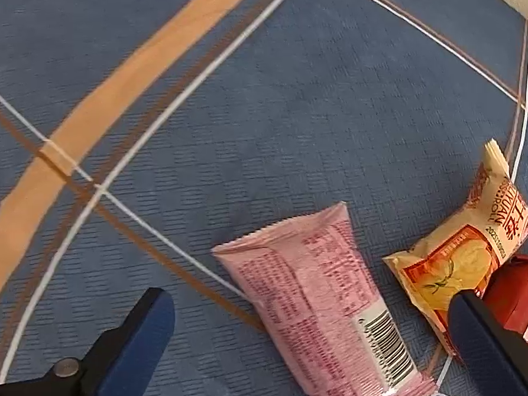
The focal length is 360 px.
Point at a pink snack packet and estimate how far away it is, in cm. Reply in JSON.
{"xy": [328, 320], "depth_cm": 13.3}
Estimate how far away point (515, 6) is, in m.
0.32
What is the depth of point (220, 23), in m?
0.20
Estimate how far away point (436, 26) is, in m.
0.26
